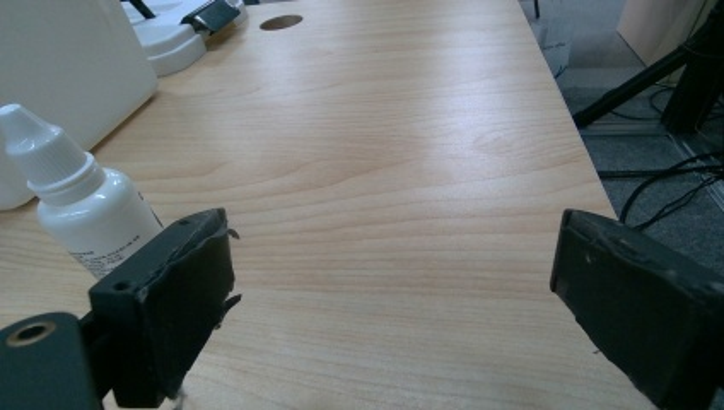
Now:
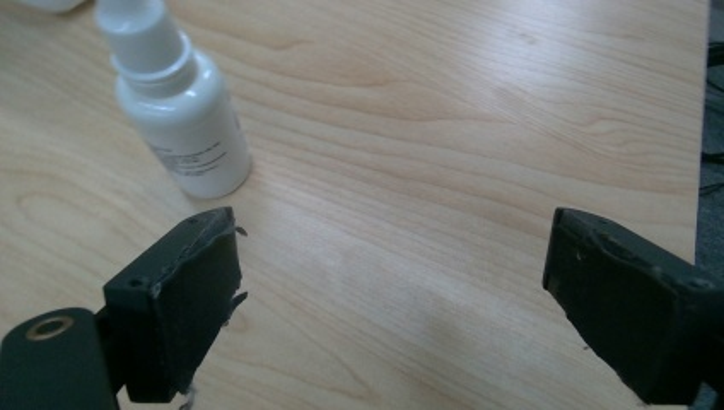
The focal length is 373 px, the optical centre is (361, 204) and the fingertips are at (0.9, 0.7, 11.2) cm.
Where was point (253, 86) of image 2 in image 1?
[185, 206]
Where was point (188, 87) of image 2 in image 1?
[96, 190]
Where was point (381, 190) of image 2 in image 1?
[309, 245]
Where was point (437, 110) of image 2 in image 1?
[346, 172]
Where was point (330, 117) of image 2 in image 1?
[254, 206]
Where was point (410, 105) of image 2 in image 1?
[322, 176]
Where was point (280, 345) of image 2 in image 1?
out of view
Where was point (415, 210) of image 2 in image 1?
[345, 251]
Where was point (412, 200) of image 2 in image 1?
[340, 244]
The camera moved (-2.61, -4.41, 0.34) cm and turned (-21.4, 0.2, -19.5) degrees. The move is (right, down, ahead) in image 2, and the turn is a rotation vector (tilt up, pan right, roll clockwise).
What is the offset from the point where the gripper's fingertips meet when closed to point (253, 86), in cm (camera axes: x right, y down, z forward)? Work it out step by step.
Same point in image 1: (185, 206)
Lens distortion: small
Without the rotation = (185, 206) rotated by (21.4, -0.2, 19.5) degrees = (201, -6)
Disparity in y = -6 - 86 = -92 px
Pixels from centre = -6 - 204 = -210 px
Depth = (focal length × move down - pixels from centre × move ahead) / disparity = (373 × (-4.41) - (-210) × 0.34) / (-92) = (-1644.93 - (-71.4)) / (-92) = -1573.53 / (-92) = 17.1 cm
Right of the camera = (x - centre x) × depth / focal length = (253 - 361) × 17.1 / 373 = -5.0 cm
Down from the camera = (y - centre y) × depth / focal length = (86 - 204) × 17.1 / 373 = -5.4 cm
Offset = (right, down, depth) - fingertips = (-5.0, -5.4, 17.1) - (0.9, 0.7, 11.2) = (-5.9, -6.1, 5.9) cm
Between the fingers? no
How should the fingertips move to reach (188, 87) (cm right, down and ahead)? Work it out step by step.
Same point in image 1: (96, 190)
Lens distortion: small
Without the rotation = (96, 190) rotated by (21.4, -0.2, 19.5) degrees = (105, -62)
Disparity in y = -62 - 87 = -149 px
Pixels from centre = -62 - 204 = -266 px
Depth = (focal length × move down - pixels from centre × move ahead) / disparity = (373 × (-4.41) - (-266) × 0.34) / (-149) = (-1644.93 - (-90.44)) / (-149) = -1554.49 / (-149) = 10.4 cm
Right of the camera = (x - centre x) × depth / focal length = (188 - 361) × 10.4 / 373 = -4.8 cm
Down from the camera = (y - centre y) × depth / focal length = (87 - 204) × 10.4 / 373 = -3.3 cm
Offset = (right, down, depth) - fingertips = (-4.8, -3.3, 10.4) - (0.9, 0.7, 11.2) = (-5.7, -4.0, -0.8) cm
Between the fingers? no
